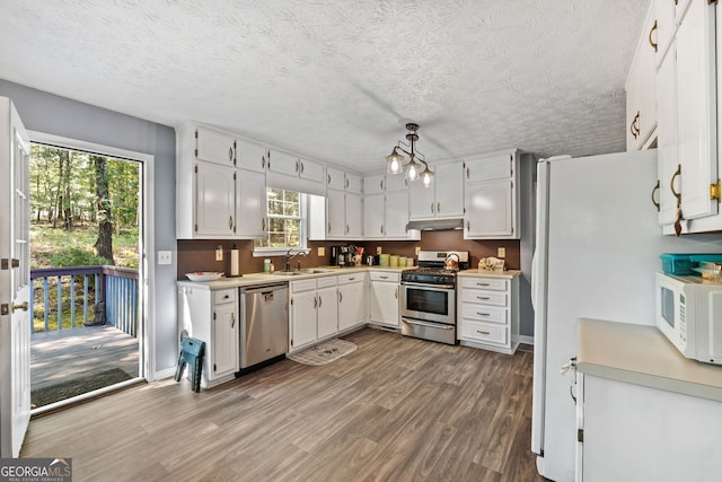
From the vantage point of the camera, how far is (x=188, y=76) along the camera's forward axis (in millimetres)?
2104

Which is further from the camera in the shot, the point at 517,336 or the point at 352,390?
the point at 517,336

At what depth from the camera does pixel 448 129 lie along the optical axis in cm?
313

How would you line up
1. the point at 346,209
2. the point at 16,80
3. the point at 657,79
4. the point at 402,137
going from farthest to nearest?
the point at 346,209, the point at 402,137, the point at 16,80, the point at 657,79

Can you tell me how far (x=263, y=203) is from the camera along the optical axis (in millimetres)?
3570

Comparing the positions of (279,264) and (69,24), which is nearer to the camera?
(69,24)

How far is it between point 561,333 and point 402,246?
11.5 feet

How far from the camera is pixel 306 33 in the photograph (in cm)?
168

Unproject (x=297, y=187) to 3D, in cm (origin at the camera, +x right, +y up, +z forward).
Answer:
(-81, 68, 404)

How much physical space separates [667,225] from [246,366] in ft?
10.6

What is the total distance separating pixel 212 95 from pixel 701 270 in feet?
9.67

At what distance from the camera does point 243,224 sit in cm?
338

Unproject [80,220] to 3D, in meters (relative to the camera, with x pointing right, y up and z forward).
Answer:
(-4.50, 0.33, 5.07)

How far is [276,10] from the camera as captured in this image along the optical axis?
152 cm

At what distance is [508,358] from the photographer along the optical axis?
11.6 feet

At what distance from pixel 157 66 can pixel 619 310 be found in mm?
2971

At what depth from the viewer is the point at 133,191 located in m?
5.26

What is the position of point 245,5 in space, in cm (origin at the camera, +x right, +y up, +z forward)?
(-54, 111, 148)

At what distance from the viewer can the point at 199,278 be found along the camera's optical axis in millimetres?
2994

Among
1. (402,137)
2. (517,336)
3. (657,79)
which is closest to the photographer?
(657,79)

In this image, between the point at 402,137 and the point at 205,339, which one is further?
the point at 402,137

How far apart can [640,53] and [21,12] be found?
3200 mm

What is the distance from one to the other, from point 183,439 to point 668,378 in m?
2.51
